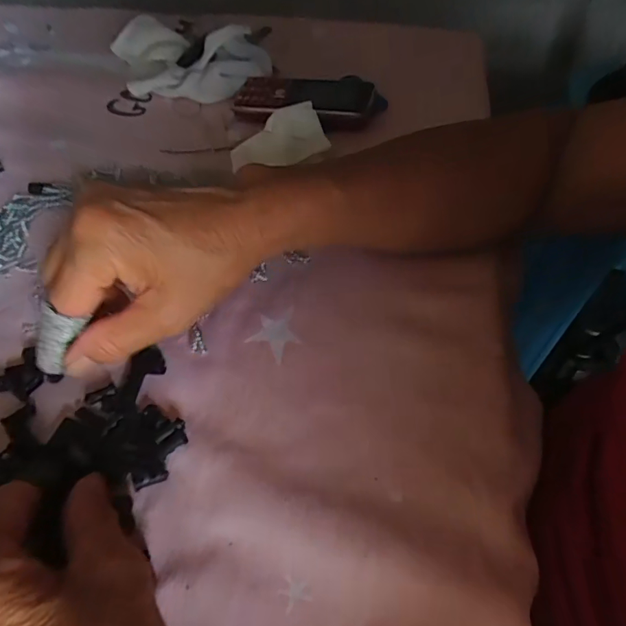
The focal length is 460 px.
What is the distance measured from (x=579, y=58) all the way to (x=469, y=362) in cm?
68.1

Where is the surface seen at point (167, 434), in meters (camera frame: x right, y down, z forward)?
(-0.075, 0.062, 0.234)

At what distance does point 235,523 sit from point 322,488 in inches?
1.73

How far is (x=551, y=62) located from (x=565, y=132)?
1.734 ft

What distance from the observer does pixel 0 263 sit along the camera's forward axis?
0.312 m

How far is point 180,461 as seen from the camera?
0.230 metres

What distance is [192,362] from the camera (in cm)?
26.7

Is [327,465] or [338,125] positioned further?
[338,125]

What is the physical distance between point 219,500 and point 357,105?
354 millimetres

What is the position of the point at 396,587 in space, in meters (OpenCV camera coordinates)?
(0.035, 0.114, 0.190)

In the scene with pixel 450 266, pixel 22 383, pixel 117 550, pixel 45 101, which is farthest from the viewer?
pixel 45 101

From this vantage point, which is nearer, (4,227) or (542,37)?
(4,227)

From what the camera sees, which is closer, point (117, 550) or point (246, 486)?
point (117, 550)

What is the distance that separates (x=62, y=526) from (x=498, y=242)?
0.288 metres

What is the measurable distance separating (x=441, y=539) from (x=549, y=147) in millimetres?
240

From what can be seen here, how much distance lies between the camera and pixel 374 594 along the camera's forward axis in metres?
0.190

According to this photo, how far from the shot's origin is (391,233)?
0.923 feet

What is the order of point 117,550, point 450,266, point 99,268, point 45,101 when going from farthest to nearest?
point 45,101 → point 450,266 → point 99,268 → point 117,550

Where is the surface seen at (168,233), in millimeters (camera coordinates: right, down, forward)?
(-68, -37, 217)

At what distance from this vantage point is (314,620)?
190 millimetres

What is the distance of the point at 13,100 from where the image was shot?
1.394ft

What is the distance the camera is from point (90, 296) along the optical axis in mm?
215

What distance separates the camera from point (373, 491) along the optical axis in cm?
21.9
